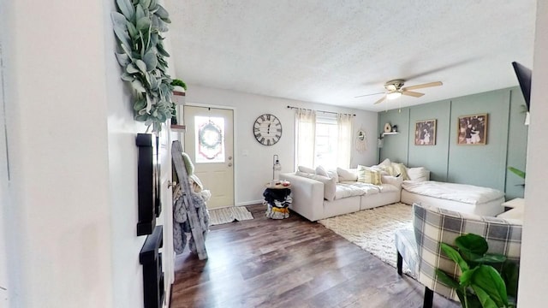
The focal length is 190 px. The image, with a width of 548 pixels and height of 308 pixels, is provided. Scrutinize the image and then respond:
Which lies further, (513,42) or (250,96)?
(250,96)

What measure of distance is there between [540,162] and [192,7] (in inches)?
81.1

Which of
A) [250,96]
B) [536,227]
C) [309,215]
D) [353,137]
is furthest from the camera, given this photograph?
[353,137]

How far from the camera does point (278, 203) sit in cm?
314

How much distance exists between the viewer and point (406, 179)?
4.33 meters

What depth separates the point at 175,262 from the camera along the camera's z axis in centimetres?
202

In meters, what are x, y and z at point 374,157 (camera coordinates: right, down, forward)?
(2.94, 0.11, 5.56)

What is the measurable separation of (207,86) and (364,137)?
13.9 feet

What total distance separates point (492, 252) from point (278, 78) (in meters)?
2.82

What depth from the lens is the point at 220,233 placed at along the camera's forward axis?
2656 mm

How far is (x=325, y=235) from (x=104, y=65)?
275cm

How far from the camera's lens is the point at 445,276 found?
1.15m

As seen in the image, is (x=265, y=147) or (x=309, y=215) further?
(x=265, y=147)

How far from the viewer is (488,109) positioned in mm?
3615

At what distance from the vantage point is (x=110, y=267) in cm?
34

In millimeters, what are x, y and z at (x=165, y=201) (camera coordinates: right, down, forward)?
(-764, 335, 1343)

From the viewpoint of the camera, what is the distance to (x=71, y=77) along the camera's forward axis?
0.30m

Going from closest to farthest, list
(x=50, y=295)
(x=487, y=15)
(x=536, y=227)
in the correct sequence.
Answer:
(x=50, y=295) < (x=536, y=227) < (x=487, y=15)

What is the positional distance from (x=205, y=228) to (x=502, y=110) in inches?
210

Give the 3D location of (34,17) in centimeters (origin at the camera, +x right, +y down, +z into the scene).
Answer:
(-35, -20, 28)

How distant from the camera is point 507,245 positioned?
107 centimetres

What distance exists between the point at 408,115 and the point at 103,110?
5.92 meters

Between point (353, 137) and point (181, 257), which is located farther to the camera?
point (353, 137)
